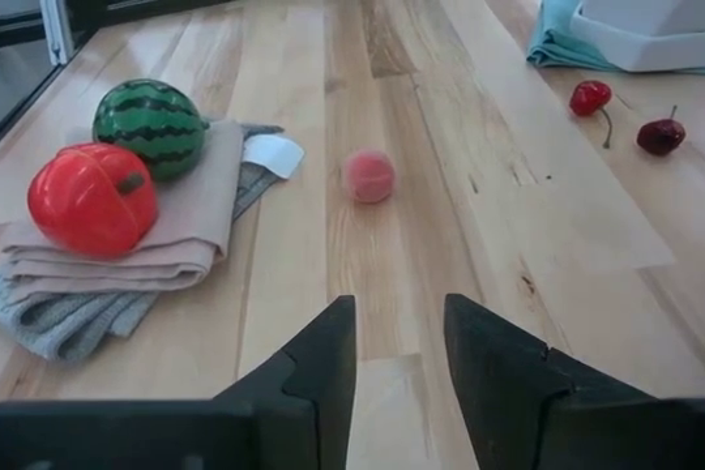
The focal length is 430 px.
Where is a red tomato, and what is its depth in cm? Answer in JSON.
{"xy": [92, 196], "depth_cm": 20.3}
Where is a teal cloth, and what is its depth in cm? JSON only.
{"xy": [555, 51], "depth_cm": 33.3}
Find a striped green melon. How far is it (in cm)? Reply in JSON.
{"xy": [152, 124], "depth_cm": 23.6}
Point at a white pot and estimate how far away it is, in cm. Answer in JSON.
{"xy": [666, 28], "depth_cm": 28.7}
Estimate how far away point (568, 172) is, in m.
0.258
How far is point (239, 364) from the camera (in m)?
0.205
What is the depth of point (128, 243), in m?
0.222
